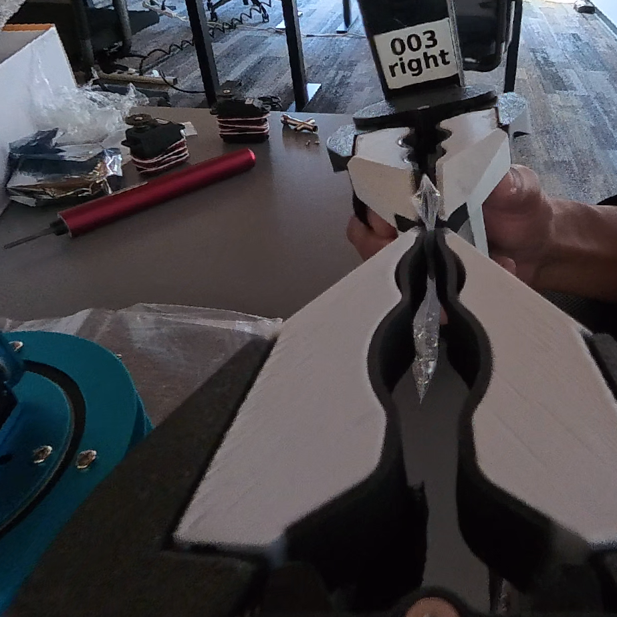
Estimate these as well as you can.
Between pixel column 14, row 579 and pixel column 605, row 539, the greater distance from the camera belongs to pixel column 14, row 579.
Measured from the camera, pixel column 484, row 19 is 75.8 inches away.
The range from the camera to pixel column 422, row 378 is 7.1 inches.
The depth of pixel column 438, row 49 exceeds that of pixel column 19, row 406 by 1.8 inches.
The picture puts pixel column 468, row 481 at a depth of 2.8 inches.
